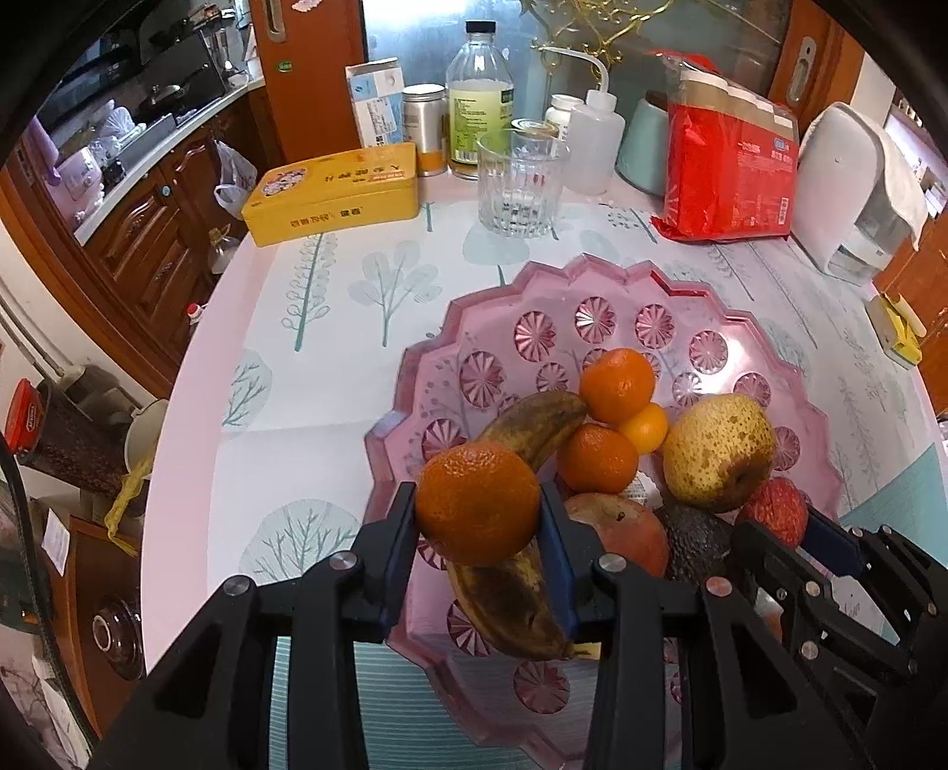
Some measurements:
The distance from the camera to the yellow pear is 153 mm.
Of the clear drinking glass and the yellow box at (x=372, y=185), the clear drinking glass is taller.
